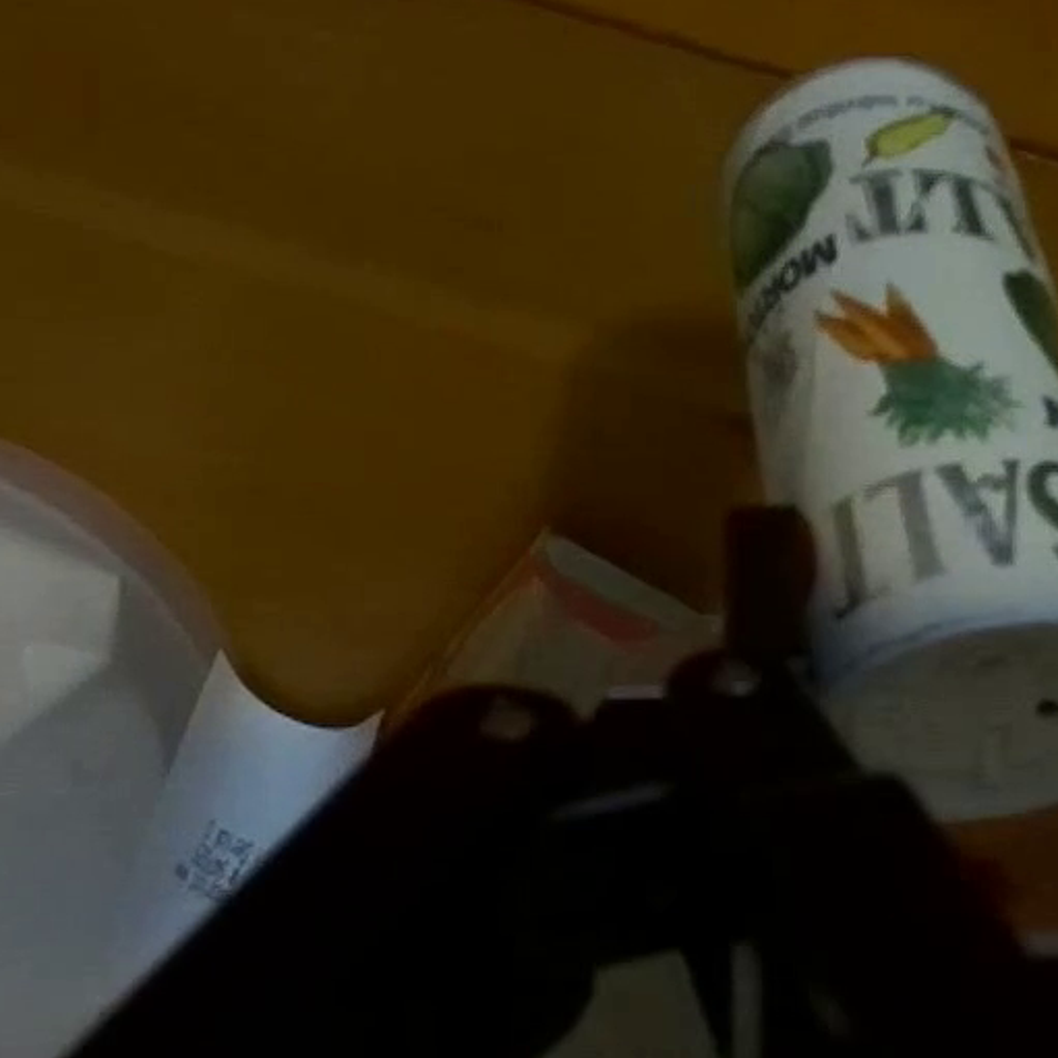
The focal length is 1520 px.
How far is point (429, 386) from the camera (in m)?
0.353
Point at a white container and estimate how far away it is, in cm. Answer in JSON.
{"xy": [994, 640], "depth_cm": 14.9}
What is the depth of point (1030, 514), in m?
0.156
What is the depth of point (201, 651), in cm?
40.1
